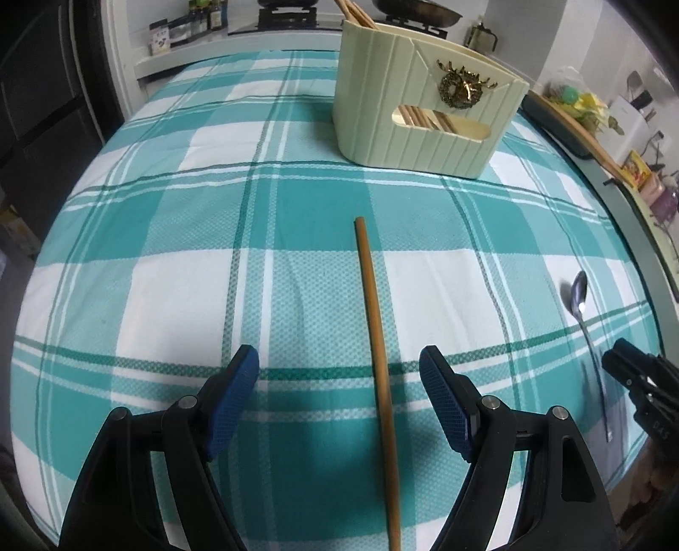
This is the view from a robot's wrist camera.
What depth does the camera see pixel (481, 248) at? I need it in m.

Around 0.186m

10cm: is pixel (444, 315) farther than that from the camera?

Yep

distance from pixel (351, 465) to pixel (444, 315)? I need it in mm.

Around 104mm

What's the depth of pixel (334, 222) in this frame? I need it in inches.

Around 7.1in

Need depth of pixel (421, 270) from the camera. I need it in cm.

Around 16.9cm

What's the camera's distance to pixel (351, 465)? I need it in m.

Around 0.107m

